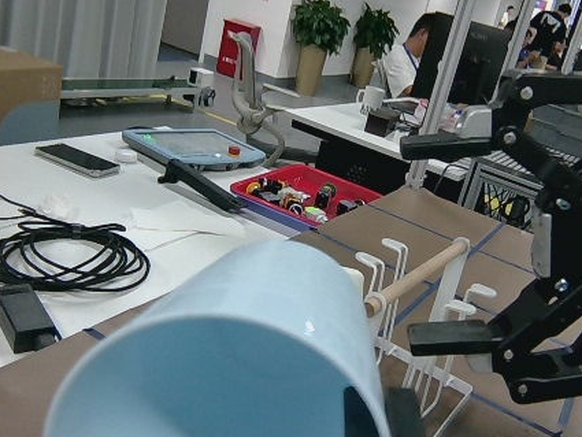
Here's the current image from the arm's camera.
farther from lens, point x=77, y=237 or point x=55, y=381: Point x=77, y=237.
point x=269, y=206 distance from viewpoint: 1280 mm.
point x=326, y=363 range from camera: 208 mm.
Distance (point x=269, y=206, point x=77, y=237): 384 mm.
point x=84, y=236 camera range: 1043 mm.
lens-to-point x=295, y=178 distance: 1471 mm.
